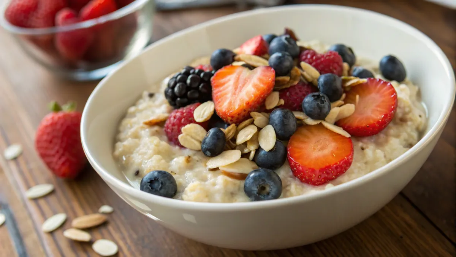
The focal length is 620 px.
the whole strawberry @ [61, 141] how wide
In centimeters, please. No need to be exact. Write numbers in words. Two centimetres
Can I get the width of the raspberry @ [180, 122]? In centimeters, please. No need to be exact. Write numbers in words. Two centimetres
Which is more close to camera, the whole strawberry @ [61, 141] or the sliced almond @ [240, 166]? The sliced almond
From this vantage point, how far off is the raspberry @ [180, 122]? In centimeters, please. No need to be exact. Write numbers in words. Twenty-eight centimetres
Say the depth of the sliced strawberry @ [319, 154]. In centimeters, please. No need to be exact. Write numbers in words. Twenty-five centimetres
